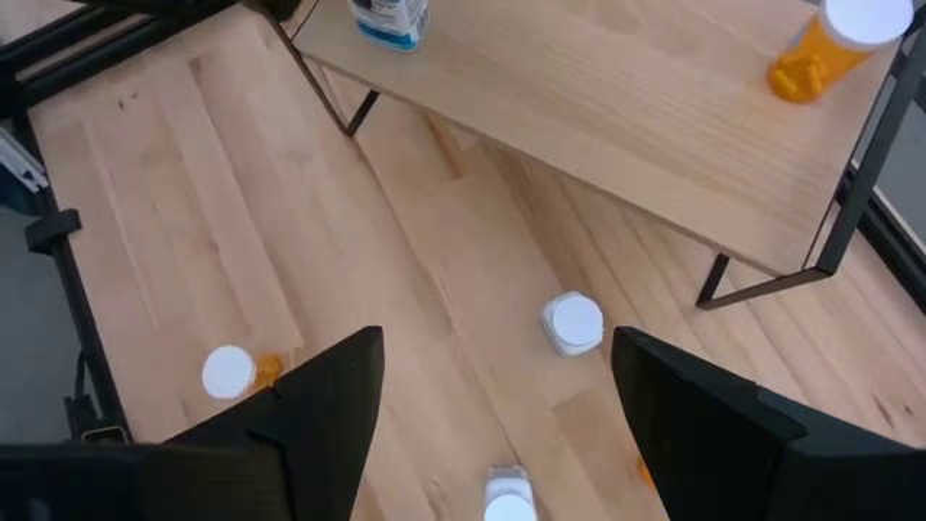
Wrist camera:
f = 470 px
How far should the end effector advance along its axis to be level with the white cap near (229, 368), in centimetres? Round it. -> It's 24cm.
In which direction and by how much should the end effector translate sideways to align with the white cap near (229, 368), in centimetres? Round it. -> It's 21cm left.
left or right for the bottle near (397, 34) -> It's left for the bottle near (397, 34).
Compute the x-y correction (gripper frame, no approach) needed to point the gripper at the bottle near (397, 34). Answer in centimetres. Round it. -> Go 6cm left and 9cm up.
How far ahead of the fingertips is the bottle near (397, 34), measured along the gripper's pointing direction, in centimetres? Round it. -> Around 28cm to go.
